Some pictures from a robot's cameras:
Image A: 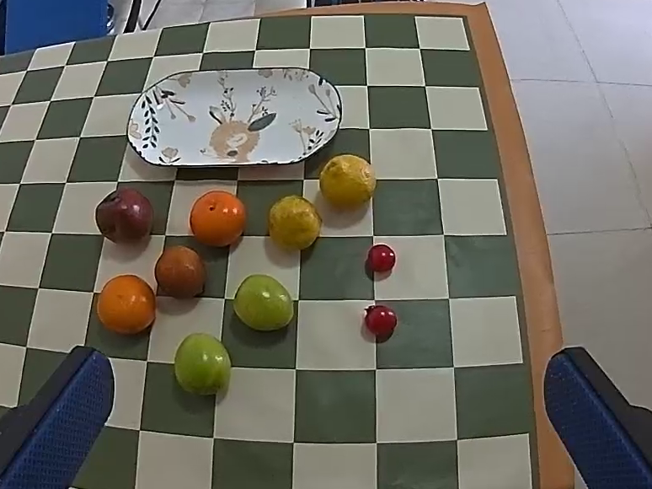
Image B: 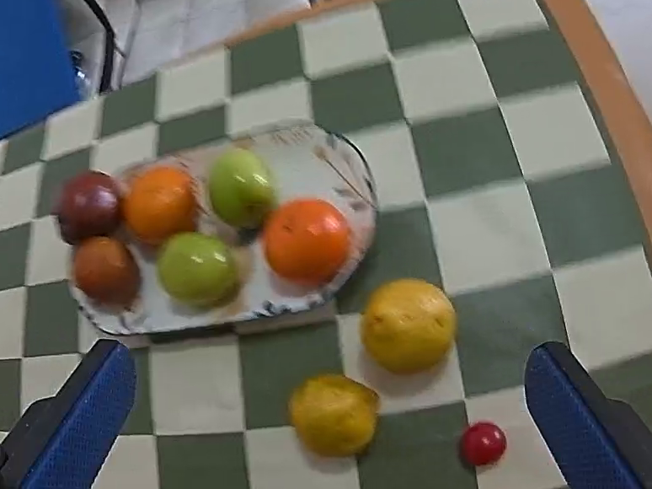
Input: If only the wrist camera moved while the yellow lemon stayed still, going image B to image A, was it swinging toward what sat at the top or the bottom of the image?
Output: The bottom
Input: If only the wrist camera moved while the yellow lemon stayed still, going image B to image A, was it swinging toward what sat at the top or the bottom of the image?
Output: The bottom
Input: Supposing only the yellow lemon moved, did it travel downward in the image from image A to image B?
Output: Yes
